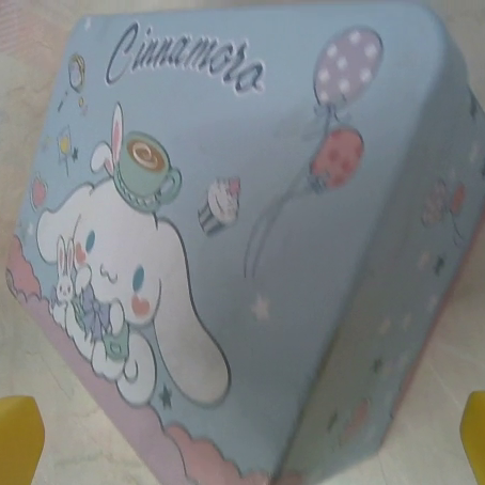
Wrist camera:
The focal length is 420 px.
- the tin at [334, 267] side relative to gripper (left/right): right
- the tin depth along approach from the fingertips (cm): 1
- the tin height off gripper centerline, wrist view (cm): 3 up
